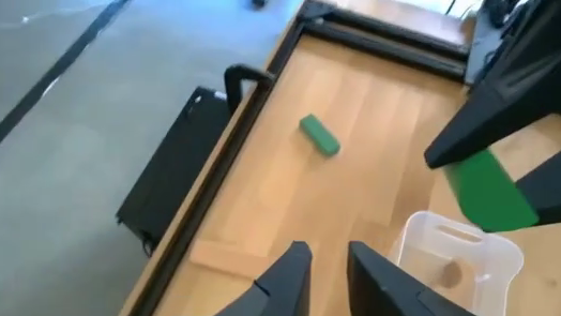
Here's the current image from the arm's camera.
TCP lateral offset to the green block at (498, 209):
7.2 centimeters right
